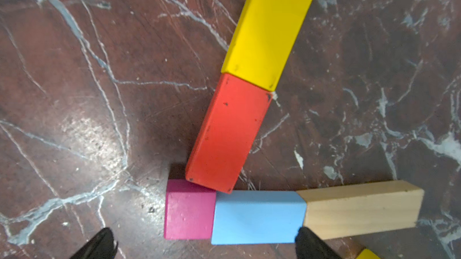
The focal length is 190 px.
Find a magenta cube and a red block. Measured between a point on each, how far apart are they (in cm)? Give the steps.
Magenta cube: pixel (189, 211), depth ≈ 11.5 cm
Red block: pixel (228, 133), depth ≈ 10.8 cm
Offset across the image ≈ 4.9 cm
Depth offset = 11.5 - 10.8 = 0.7 cm
Total distance = sqrt(offset across the image^2 + depth offset^2) = sqrt(4.9^2 + 0.7^2) = 4.9 cm
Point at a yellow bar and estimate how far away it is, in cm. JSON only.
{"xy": [272, 18], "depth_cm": 9.8}
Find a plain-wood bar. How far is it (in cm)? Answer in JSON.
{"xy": [359, 211], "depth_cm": 13.2}
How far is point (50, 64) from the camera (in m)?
0.103
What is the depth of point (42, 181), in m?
0.116
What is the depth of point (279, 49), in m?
0.101
